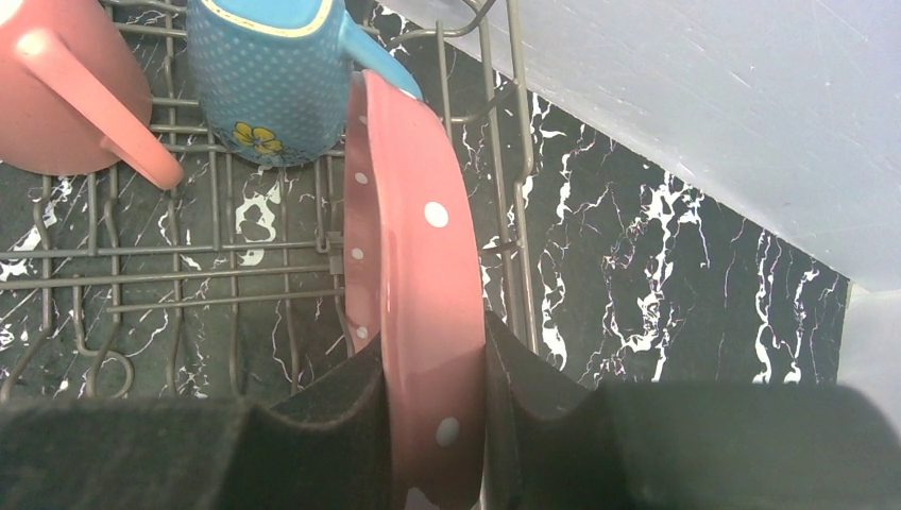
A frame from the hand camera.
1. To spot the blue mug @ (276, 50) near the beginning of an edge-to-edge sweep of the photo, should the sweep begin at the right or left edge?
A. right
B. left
B. left
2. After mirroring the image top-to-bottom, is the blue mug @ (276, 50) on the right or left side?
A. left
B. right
A. left
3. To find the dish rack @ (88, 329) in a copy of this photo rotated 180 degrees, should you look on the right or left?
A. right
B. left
A. right
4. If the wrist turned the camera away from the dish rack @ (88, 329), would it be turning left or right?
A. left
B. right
B. right
